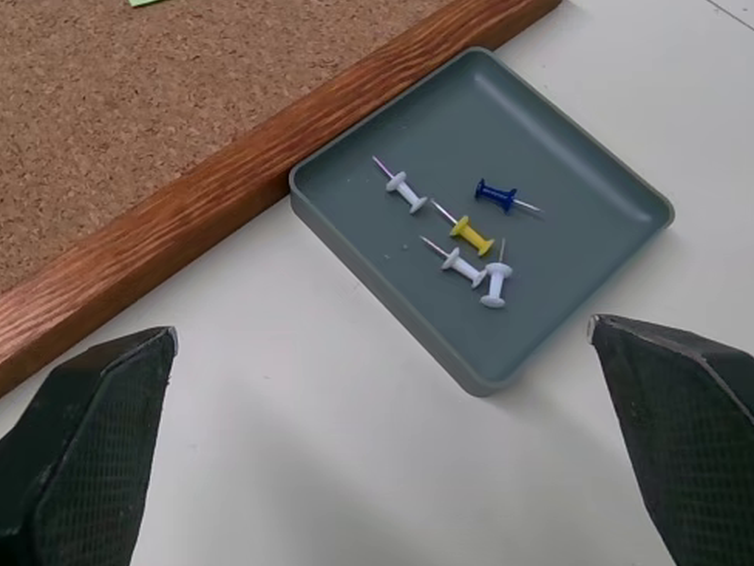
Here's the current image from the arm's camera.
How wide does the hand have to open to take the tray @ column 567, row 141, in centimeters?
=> approx. 9 centimeters
